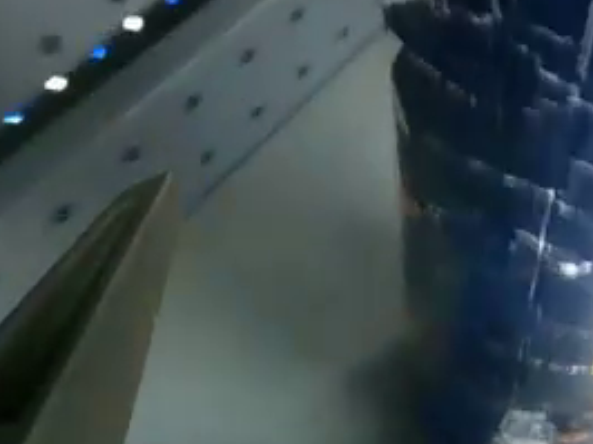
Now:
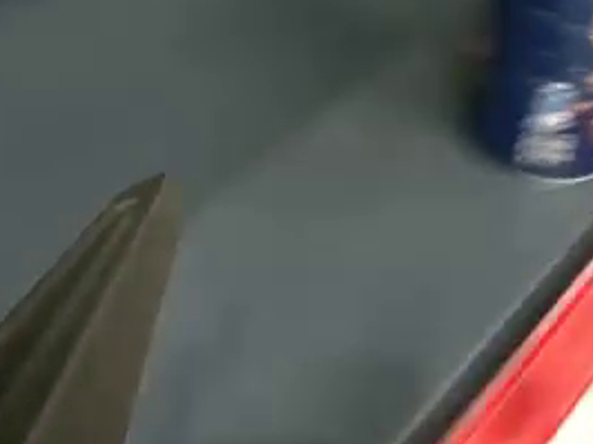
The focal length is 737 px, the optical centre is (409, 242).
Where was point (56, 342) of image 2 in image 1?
on the gripper
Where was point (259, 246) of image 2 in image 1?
out of view
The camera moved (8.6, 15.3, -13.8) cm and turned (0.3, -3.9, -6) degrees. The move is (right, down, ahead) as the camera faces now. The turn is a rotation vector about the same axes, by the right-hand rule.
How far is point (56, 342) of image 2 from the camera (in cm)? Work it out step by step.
In image 1: it moves with the camera, so can't triangulate
Depth by eye ≈ 8.9 cm
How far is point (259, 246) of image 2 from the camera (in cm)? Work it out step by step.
In image 1: out of view, so can't triangulate
Depth by eye ≈ 24.5 cm
